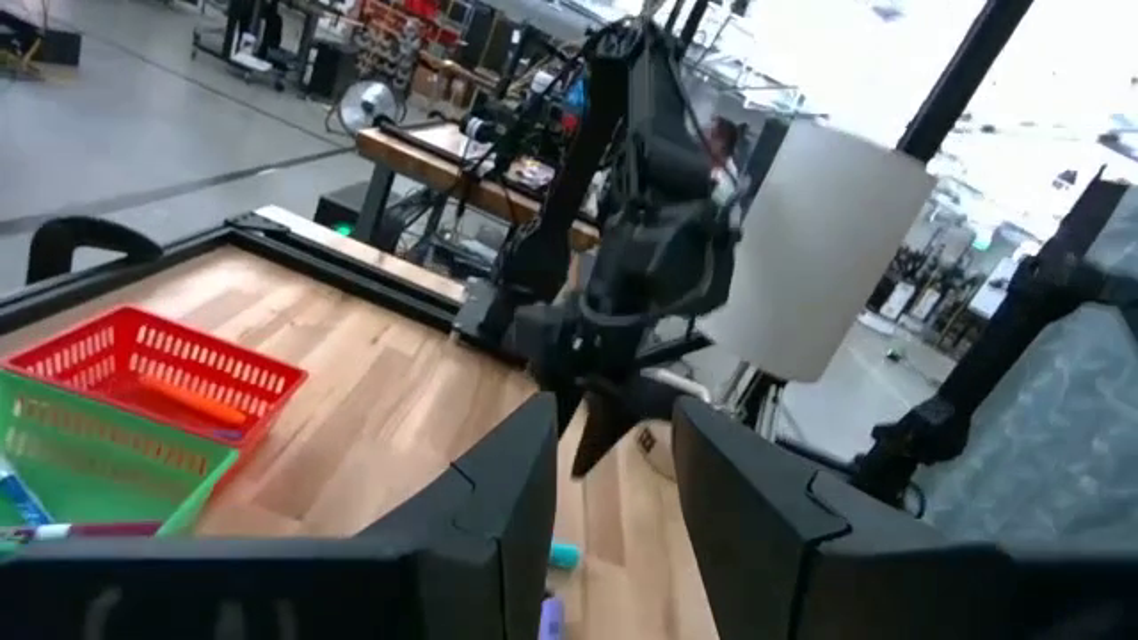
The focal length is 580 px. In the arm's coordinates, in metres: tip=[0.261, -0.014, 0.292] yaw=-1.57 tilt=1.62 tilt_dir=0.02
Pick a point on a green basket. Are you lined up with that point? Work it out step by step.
Green basket: pixel (112, 468)
Going straight down, the gripper lands: below the image
Offset right in the image: about -0.222 m
Offset up in the image: about 0.227 m
Image right, in the arm's axes = (cos(yaw), sin(yaw)) = (cos(-1.57), sin(-1.57)) = (0.001, -1.000)
Image up, in the arm's axes = (-sin(yaw), cos(yaw)) = (1.000, 0.001)
Move = offset right * image right + offset up * image up = -0.222 * (0.001, -1.000) + 0.227 * (1.000, 0.001) = (0.227, 0.222) m
New position = tip + move = (0.261, -0.014) + (0.227, 0.222) = (0.488, 0.208) m
Length of the move = sqrt(0.227^2 + 0.222^2) = 0.318 m
Lined up (within 0.02 m)? 0.318 >= 0.02, so no
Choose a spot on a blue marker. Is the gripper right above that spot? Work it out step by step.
Blue marker: pixel (29, 507)
Going straight down, the gripper lands: below the image
Offset right in the image: about -0.236 m
Offset up in the image: about 0.186 m
Image right, in the arm's axes = (cos(yaw), sin(yaw)) = (cos(-1.57), sin(-1.57)) = (0.001, -1.000)
Image up, in the arm's axes = (-sin(yaw), cos(yaw)) = (1.000, 0.001)
Move = offset right * image right + offset up * image up = -0.236 * (0.001, -1.000) + 0.186 * (1.000, 0.001) = (0.186, 0.236) m
New position = tip + move = (0.261, -0.014) + (0.186, 0.236) = (0.447, 0.222) m
Length of the move = sqrt(0.186^2 + 0.236^2) = 0.300 m
Lined up (within 0.02 m)? 0.300 >= 0.02, so no
